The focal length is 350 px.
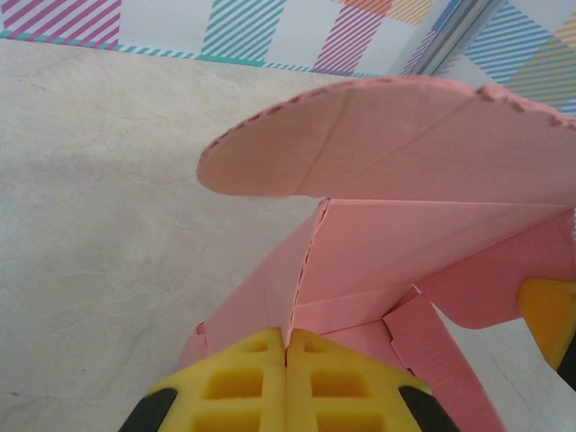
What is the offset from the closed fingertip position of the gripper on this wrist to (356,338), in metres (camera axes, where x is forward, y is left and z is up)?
(0.136, -0.047, -0.044)

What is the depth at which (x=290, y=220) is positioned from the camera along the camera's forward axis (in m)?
0.276

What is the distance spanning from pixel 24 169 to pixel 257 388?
0.695 ft

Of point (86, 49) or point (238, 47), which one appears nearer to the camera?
point (86, 49)

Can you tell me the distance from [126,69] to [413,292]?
29.3 cm

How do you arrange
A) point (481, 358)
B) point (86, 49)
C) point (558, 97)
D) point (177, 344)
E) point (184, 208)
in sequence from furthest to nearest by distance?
1. point (558, 97)
2. point (86, 49)
3. point (481, 358)
4. point (184, 208)
5. point (177, 344)

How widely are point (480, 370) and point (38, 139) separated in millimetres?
349

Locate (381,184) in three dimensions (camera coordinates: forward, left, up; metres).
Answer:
(0.086, -0.024, 0.008)

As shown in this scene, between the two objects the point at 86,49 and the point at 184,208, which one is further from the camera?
the point at 86,49

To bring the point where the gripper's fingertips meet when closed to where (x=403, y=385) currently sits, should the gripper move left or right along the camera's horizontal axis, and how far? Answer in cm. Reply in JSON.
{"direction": "right", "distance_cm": 2.1}

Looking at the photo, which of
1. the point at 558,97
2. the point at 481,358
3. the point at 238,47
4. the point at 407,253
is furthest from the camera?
the point at 558,97

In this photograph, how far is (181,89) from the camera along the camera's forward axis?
12.68 inches

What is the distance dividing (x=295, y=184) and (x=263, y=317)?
4.3 centimetres

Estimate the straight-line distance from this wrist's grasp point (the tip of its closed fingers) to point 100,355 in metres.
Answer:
0.118

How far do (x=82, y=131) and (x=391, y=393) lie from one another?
25.8cm

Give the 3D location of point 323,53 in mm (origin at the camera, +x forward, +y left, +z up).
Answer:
(488, -56, 227)

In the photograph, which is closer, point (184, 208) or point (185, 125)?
point (184, 208)

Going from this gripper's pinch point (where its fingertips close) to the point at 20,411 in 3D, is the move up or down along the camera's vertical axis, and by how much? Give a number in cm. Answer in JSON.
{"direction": "down", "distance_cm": 4.4}

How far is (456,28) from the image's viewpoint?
569 mm

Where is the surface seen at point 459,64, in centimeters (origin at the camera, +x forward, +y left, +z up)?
(60.2, -30.4, 26.3)

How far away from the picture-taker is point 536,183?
104 millimetres

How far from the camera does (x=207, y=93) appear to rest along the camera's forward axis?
33.6 cm

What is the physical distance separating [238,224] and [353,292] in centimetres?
10.0

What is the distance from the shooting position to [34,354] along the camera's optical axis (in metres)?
0.156

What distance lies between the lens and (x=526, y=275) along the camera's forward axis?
0.170 metres

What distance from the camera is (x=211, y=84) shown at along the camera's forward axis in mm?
349

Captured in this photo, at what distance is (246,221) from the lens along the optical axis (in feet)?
0.842
